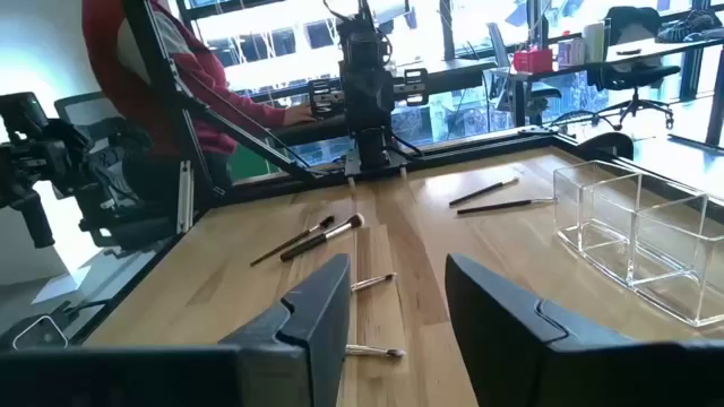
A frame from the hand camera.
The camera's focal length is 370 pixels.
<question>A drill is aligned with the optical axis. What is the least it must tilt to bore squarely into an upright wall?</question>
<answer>~23°</answer>
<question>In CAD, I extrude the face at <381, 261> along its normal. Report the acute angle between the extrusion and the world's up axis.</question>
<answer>~0°</answer>
